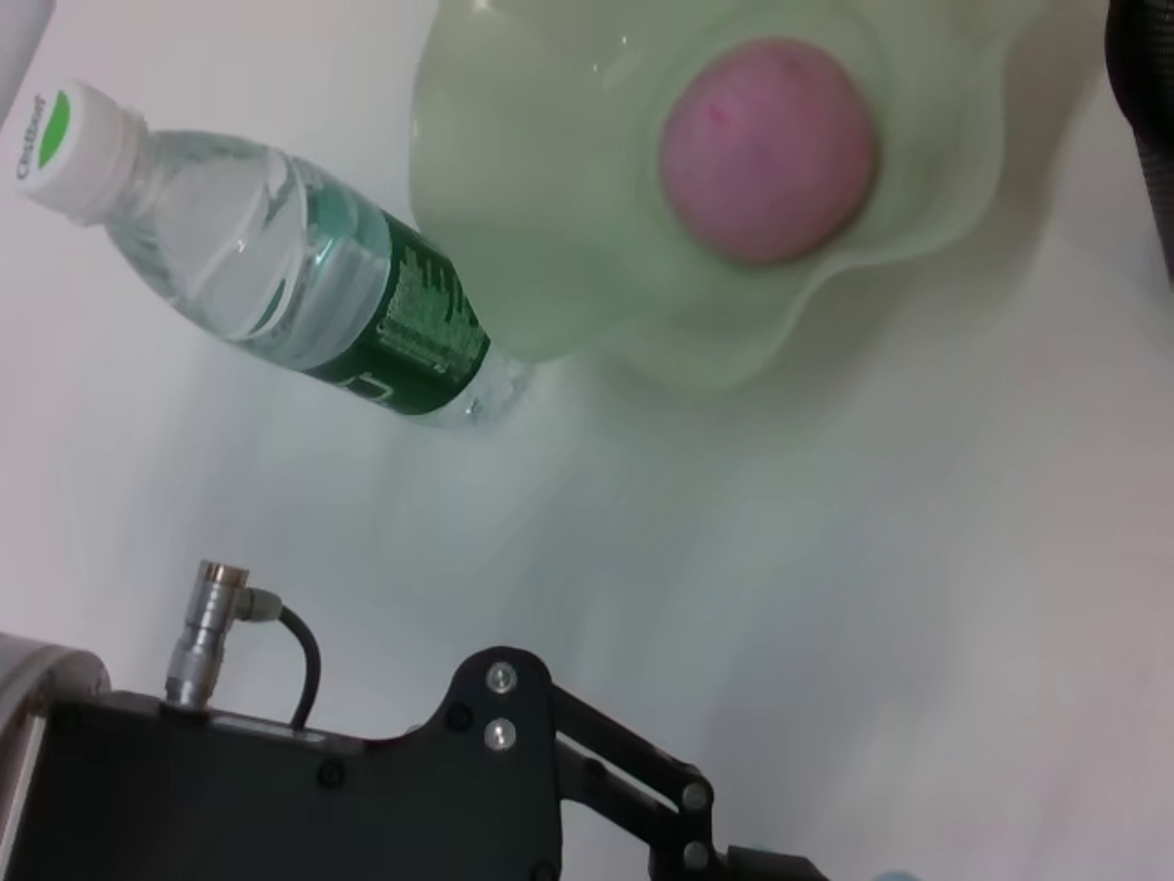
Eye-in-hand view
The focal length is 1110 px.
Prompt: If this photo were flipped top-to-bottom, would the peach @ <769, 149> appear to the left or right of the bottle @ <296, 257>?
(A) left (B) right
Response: B

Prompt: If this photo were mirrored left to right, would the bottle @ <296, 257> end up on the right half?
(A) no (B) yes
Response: B

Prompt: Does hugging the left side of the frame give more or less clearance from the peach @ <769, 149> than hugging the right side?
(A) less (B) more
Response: B

